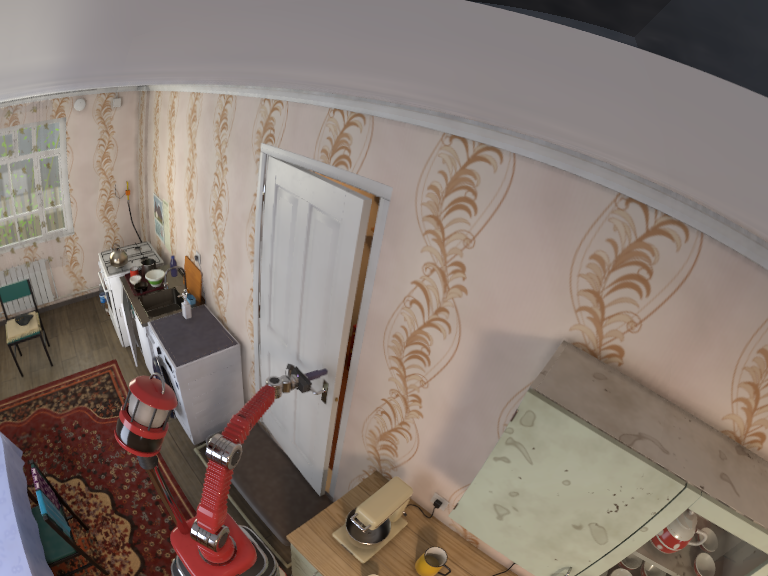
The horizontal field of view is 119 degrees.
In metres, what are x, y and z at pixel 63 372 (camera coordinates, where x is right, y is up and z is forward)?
(-3.139, -0.828, 2.613)

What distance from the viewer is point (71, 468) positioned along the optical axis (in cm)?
188.0

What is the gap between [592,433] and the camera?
0.67 metres

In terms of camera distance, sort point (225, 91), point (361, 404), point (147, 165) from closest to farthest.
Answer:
point (361, 404) → point (225, 91) → point (147, 165)

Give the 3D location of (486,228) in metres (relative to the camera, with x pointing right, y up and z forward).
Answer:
(0.304, 0.176, 1.063)

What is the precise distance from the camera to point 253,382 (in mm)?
2522

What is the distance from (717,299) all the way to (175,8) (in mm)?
1054

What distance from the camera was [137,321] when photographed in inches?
104.27

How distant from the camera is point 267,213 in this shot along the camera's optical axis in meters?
1.85

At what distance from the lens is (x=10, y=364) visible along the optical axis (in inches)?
94.12

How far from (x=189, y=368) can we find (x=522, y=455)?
2.12 metres

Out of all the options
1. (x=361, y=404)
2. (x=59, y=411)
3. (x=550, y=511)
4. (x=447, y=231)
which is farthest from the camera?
(x=59, y=411)

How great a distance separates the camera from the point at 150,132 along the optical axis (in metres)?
3.08

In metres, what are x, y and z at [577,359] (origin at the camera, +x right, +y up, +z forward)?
(0.523, -0.193, 0.897)

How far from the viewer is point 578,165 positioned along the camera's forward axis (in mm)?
818

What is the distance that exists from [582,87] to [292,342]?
1.99m

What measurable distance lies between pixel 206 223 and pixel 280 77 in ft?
8.49

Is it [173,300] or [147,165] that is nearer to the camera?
[173,300]

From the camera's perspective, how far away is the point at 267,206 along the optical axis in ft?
6.02

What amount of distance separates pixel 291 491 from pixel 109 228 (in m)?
3.66

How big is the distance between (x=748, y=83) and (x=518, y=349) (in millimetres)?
1016

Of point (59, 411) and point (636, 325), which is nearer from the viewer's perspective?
point (636, 325)

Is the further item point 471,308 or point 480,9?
point 471,308
